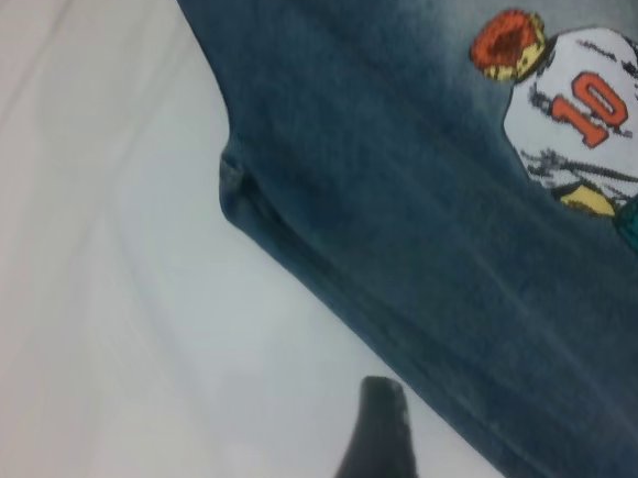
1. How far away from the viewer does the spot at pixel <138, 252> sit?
About 32.3 cm.
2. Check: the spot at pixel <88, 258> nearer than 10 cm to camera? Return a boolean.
False
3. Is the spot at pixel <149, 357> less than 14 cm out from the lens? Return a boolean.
False
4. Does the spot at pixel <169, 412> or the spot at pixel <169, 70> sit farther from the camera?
The spot at pixel <169, 70>.
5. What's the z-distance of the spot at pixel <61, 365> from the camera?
About 32.3 cm.
